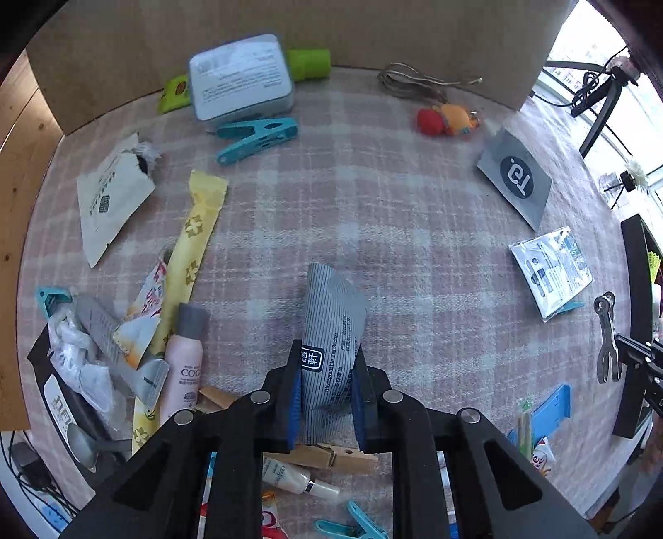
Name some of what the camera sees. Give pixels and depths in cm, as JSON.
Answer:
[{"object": "grey striped tea packet", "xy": [331, 327], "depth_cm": 10.0}, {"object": "pink checked cloth", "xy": [373, 199], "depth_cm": 14.3}, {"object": "wooden peg", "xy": [327, 456], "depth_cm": 10.7}]

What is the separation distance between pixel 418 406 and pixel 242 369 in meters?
0.090

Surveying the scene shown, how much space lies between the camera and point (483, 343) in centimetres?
13.3

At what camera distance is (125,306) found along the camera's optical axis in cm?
12.2

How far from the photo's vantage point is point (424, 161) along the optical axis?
151 millimetres

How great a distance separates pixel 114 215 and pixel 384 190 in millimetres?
174

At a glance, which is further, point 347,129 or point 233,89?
point 347,129

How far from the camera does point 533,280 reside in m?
0.131

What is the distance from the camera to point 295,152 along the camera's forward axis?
0.145 metres

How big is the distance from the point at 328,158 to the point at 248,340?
116 mm

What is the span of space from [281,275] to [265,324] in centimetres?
2.6

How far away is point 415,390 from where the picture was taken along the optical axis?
0.126 metres

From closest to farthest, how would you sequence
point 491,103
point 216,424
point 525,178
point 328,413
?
point 216,424, point 328,413, point 525,178, point 491,103

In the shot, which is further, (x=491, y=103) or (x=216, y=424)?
(x=491, y=103)

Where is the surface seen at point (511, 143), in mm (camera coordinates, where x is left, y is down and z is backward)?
(-158, -118, -151)

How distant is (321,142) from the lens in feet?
0.485

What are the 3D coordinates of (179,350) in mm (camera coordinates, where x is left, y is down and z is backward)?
(72, 34, -105)

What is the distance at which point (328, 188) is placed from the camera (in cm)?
14.2
